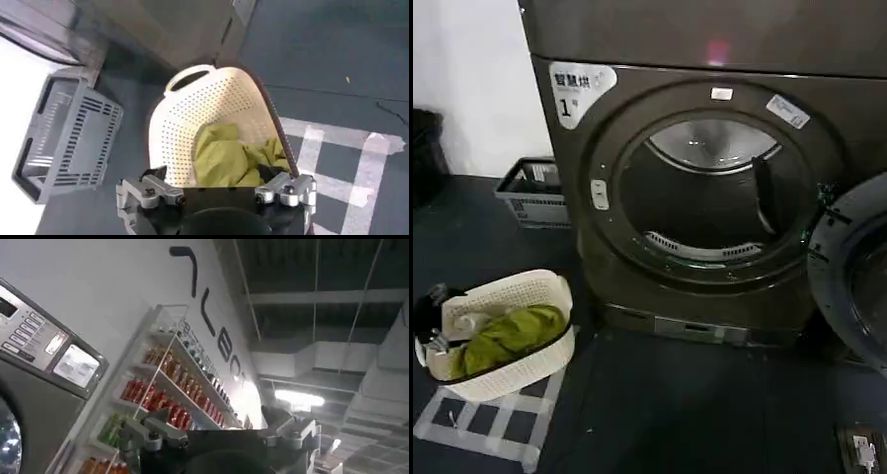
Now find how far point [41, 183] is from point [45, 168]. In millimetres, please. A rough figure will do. Approximately 80 millimeters.
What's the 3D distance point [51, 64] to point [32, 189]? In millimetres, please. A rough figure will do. Approximately 408 millimeters.
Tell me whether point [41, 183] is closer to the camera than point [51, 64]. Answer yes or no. Yes.
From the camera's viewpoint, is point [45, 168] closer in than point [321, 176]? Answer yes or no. No.
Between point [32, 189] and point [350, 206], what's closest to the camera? Point [350, 206].
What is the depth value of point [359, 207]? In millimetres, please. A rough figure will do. Approximately 337 millimeters.
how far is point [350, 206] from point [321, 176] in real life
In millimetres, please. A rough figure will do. Approximately 59 millimeters.
